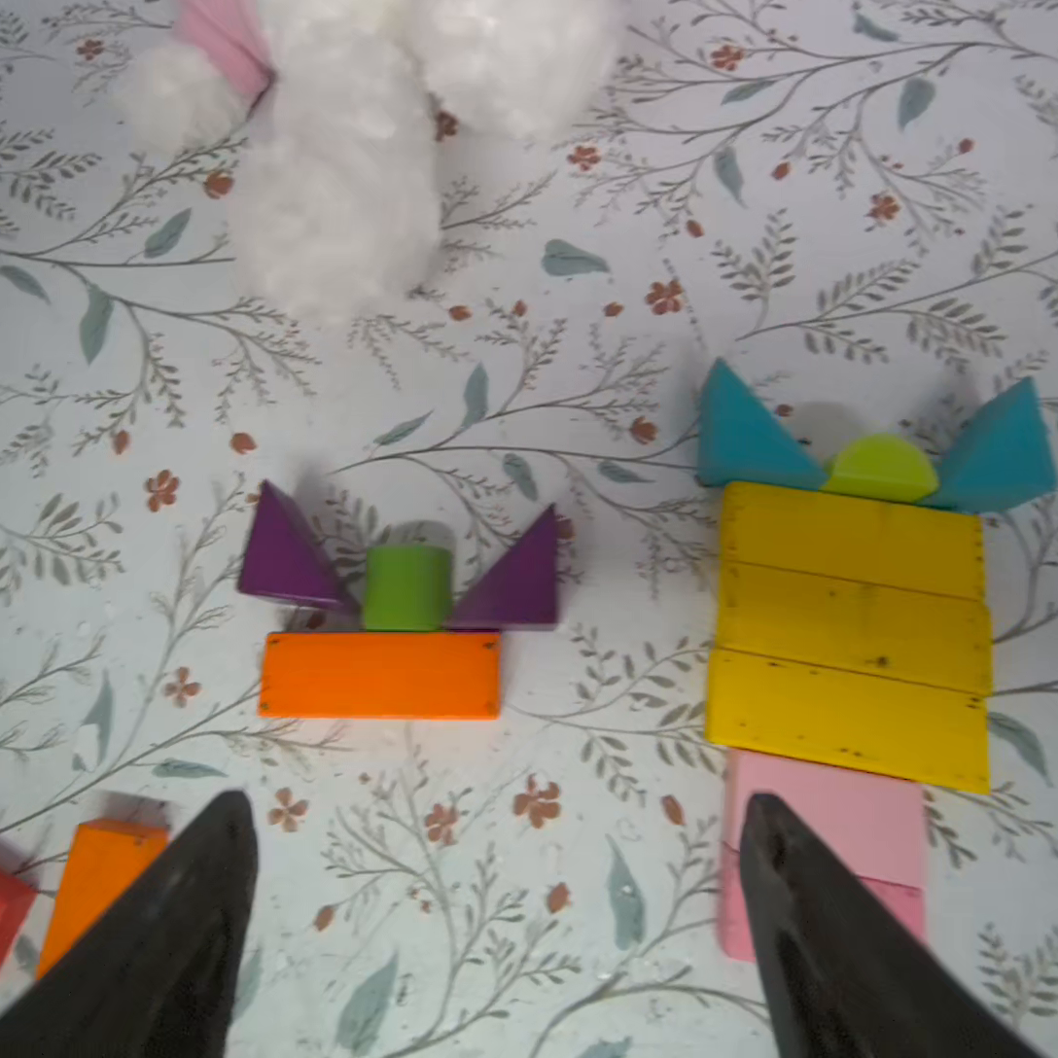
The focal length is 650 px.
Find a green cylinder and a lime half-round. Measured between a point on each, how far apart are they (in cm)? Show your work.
Green cylinder: at (405, 587), depth ≈ 24.9 cm
Lime half-round: at (882, 468), depth ≈ 23.4 cm
Difference across the image ≈ 17.9 cm
Depth difference = 24.9 - 23.4 = 1.5 cm
Straight-line distance = √(difference across the image² + depth difference²) = √(17.9² + 1.5²) = 18.0 cm
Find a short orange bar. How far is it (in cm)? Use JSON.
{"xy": [381, 675], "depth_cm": 24.2}
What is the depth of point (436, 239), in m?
0.26
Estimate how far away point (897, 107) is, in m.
0.31
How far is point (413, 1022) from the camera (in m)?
0.22
